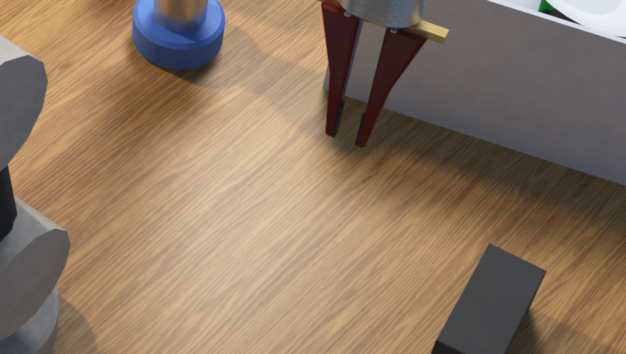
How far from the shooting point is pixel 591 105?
1.311 m

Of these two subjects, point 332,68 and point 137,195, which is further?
point 137,195

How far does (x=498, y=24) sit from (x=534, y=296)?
241 mm

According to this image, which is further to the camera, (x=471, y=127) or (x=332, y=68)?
(x=471, y=127)

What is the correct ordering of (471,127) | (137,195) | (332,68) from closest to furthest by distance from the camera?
1. (332,68)
2. (137,195)
3. (471,127)

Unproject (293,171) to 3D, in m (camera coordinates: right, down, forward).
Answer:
(-0.018, -0.005, 1.326)

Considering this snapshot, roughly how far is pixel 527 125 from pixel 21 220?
511 mm

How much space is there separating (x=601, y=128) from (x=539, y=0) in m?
0.233

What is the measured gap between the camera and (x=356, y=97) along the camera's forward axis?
1391 millimetres

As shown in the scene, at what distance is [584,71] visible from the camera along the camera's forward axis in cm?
128.3

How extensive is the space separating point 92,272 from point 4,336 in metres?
0.144

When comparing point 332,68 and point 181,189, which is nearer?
point 332,68

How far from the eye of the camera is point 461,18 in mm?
1280

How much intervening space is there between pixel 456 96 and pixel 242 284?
10.92 inches

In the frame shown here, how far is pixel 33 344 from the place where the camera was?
113.5 cm

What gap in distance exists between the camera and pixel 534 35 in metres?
1.269

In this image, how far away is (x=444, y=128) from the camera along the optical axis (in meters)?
1.386

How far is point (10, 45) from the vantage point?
89.4 centimetres

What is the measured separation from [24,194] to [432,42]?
0.385 metres

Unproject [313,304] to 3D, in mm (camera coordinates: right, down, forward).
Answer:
(0, 109, 1238)

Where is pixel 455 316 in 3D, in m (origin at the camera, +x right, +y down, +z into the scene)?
(0.115, 0.113, 1.183)

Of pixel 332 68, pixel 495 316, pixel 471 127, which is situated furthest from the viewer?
pixel 471 127

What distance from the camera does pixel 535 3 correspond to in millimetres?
1509
